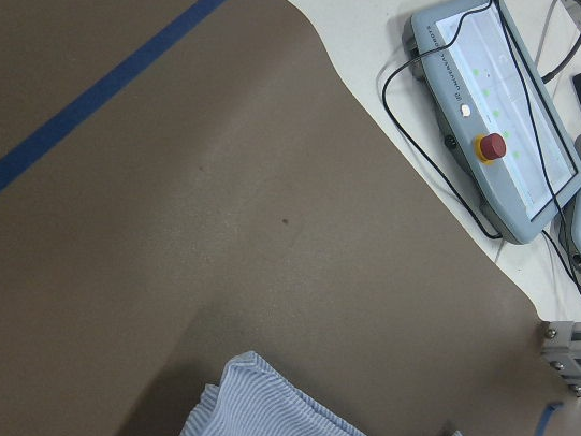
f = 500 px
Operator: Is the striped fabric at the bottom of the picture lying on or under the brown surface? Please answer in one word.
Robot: On
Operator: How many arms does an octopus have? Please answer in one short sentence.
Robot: An octopus has eight arms.
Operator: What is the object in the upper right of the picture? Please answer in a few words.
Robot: A handheld control panel
Operator: What depth does the camera see the spot at pixel <350, 419> at (millimeters)?
Robot: 294
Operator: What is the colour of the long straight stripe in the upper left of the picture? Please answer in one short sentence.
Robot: The stripe is dark blue.
